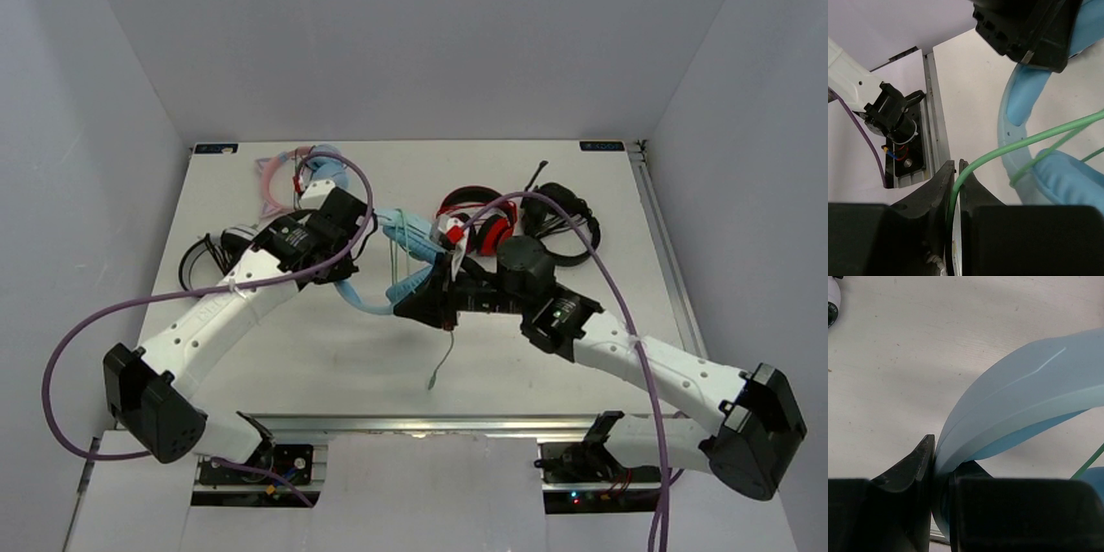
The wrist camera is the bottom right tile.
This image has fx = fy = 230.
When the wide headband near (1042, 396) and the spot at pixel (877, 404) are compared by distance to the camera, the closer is the wide headband near (1042, 396).
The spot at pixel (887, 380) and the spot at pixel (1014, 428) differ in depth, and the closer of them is the spot at pixel (1014, 428).
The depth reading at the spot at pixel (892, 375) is 0.318 meters.
